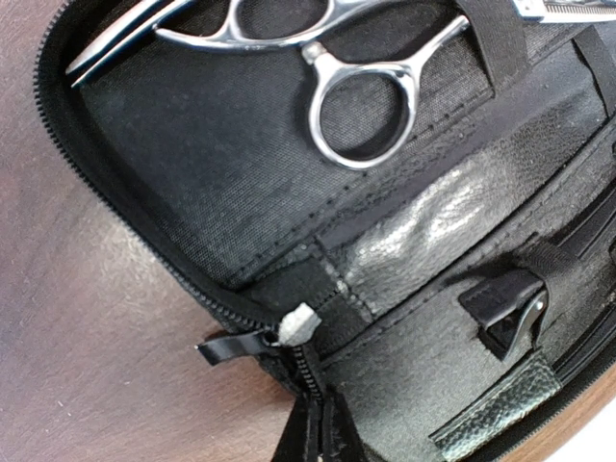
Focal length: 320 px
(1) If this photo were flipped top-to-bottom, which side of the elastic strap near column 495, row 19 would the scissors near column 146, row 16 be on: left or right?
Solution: left
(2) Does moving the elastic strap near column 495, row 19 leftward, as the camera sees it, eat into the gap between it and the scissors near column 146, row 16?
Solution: yes
